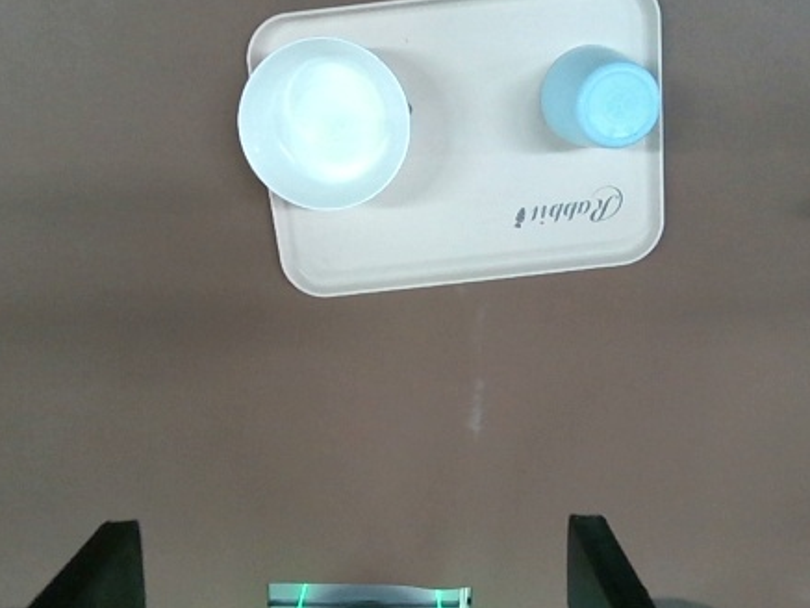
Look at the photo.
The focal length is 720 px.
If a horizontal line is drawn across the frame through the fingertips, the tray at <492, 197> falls above it.
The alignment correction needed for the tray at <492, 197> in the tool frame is 3 inches right and 3 inches up.
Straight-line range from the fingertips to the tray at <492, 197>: 17 inches.
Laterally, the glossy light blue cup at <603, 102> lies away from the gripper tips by 5 inches right.
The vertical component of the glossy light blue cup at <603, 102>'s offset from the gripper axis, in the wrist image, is 5 inches up.
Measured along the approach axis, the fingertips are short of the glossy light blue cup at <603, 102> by 12 inches.
